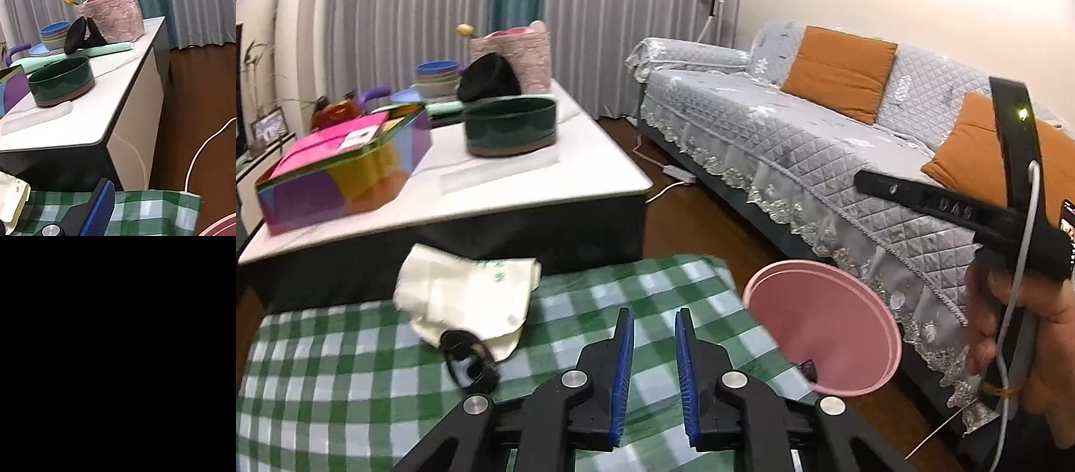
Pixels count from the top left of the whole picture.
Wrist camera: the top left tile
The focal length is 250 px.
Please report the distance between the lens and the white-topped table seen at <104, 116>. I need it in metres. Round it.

roughly 0.39 metres

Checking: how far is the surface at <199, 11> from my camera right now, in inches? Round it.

roughly 74 inches

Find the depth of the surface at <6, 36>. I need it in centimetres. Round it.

roughly 195 centimetres

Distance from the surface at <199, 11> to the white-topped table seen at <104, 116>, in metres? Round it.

roughly 1.86 metres

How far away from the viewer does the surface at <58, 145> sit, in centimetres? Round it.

roughly 36 centimetres

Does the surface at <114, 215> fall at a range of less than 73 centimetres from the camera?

yes

